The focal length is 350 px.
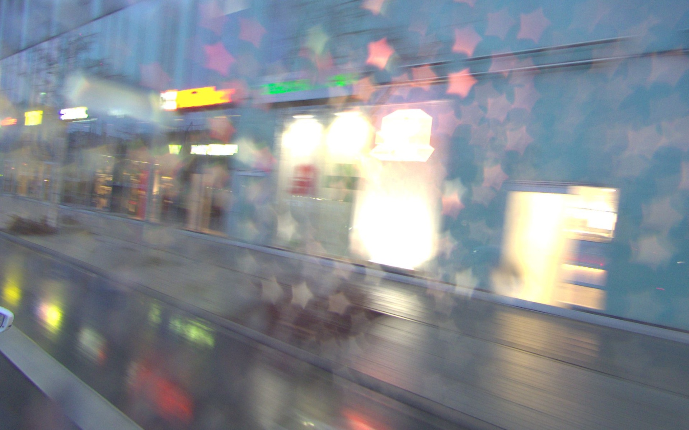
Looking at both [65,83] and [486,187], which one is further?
[65,83]

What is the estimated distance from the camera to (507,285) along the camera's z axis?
708 cm

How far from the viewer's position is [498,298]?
23.4 feet

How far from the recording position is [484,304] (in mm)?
7080

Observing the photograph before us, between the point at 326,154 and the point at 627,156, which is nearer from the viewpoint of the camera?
the point at 326,154

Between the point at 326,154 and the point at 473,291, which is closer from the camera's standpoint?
the point at 326,154

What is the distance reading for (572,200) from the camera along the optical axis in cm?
657

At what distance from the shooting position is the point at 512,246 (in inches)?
278

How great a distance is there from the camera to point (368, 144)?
8.93 meters

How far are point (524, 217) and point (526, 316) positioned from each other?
186cm

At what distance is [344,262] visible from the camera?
916 cm

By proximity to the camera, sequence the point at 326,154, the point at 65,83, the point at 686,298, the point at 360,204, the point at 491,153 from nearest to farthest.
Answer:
the point at 326,154
the point at 686,298
the point at 491,153
the point at 360,204
the point at 65,83

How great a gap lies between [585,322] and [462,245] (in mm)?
2519

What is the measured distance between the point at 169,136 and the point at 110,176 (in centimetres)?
619

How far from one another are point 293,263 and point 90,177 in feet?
44.8

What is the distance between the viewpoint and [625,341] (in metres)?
5.81

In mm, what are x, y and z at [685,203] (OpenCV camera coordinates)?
(5515, -327, 5747)

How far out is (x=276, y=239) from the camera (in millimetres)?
10600

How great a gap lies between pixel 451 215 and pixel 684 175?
12.5 ft

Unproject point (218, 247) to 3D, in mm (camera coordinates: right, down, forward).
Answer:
(-3908, 666, 10865)

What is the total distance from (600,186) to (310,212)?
6488 mm

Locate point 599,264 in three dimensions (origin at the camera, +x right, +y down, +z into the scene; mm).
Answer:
(4553, 685, 6353)

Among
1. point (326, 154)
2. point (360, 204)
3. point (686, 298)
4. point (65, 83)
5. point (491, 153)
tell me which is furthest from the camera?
point (65, 83)
